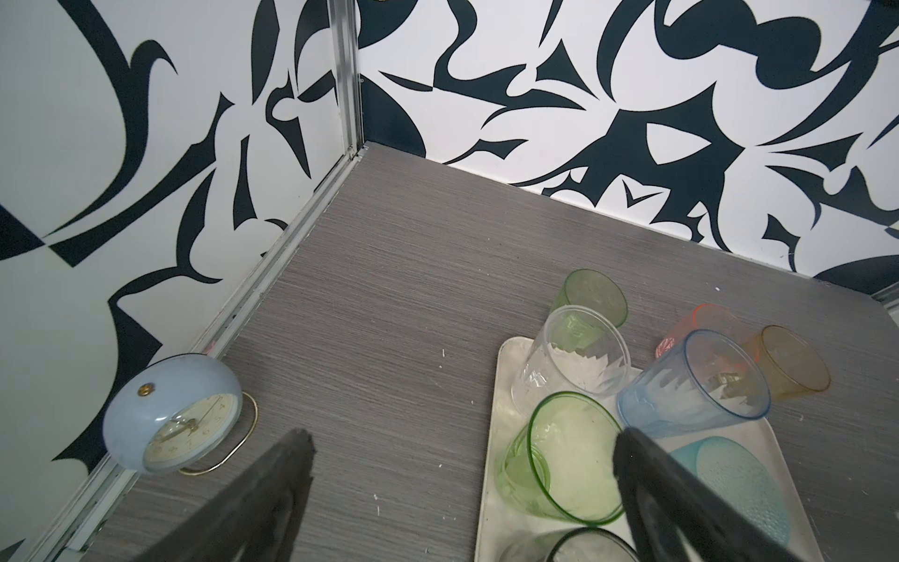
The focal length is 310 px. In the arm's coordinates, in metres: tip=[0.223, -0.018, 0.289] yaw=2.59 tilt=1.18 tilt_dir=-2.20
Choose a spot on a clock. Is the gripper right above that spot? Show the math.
Clock: pixel (173, 412)
Spot straight below the gripper: (403, 521)
Offset right in the picture: about -0.189 m
Offset up in the picture: about 0.056 m
Picture right, in the arm's axes = (cos(yaw), sin(yaw)) = (cos(2.59), sin(2.59)) = (-0.852, 0.524)
Picture up, in the arm's axes = (-sin(yaw), cos(yaw)) = (-0.524, -0.852)
Move = offset right * picture right + offset up * picture up = -0.189 * (-0.852, 0.524) + 0.056 * (-0.524, -0.852) = (0.132, -0.147) m
New position = tip + move = (0.223, -0.018) + (0.132, -0.147) = (0.355, -0.165) m
Distance to move = sqrt(0.132^2 + (-0.147)^2) = 0.198 m
Lined up (within 0.02 m)? 0.198 >= 0.02, so no
